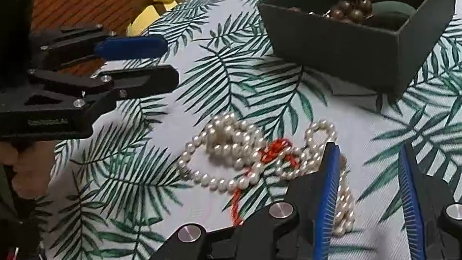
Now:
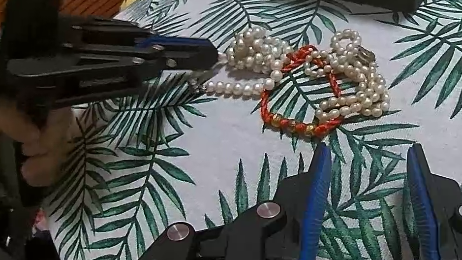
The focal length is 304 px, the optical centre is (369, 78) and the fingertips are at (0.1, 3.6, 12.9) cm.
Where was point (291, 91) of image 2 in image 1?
[261, 192]
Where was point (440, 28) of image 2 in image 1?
[426, 120]
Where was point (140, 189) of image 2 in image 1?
out of view
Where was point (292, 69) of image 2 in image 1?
[264, 164]
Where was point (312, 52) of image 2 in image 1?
[286, 148]
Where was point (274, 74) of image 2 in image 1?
[247, 169]
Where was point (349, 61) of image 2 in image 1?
[320, 165]
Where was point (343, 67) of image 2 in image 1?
[312, 172]
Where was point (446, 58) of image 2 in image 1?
[426, 165]
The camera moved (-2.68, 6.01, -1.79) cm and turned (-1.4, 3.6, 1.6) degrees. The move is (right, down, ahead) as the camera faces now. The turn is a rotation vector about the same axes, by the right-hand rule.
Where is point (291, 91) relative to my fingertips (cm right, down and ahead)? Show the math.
Same point in image 1: (261, 192)
Lens distortion: too large to triangulate
Depth by eye ≈ 18.4 cm
Right of the camera = (x - centre x) · depth / focal length = (291 - 369) · 18.4 / 304 = -4.7 cm
Down from the camera = (y - centre y) · depth / focal length = (91 - 78) · 18.4 / 304 = 0.8 cm
Offset = (right, down, depth) - fingertips = (-4.7, 0.8, 18.4) - (0.1, 3.6, 12.9) = (-4.8, -2.8, 5.5) cm
Would the fingertips close on that exact spot? no
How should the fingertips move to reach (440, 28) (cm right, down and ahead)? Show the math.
Same point in image 1: (426, 120)
Lens distortion: small
Without the rotation = (426, 120) rotated by (1.4, -3.6, -1.6) degrees = (407, 111)
Disparity in y = 111 - 28 = 83 px
Pixels from centre = 111 - 78 = 33 px
Depth = (focal length · move down - pixels from centre · move ahead) / disparity = (304 · 6.01 - 33 · (-1.79)) / 83 = (1827.04 - (-59.07)) / 83 = 1886.11 / 83 = 22.7 cm
Right of the camera ≈ 5.5 cm
Down from the camera ≈ -3.9 cm
Offset = (right, down, depth) - fingertips = (5.5, -3.9, 22.7) - (0.1, 3.6, 12.9) = (5.4, -7.5, 9.8) cm
Would the fingertips close on that exact spot? no
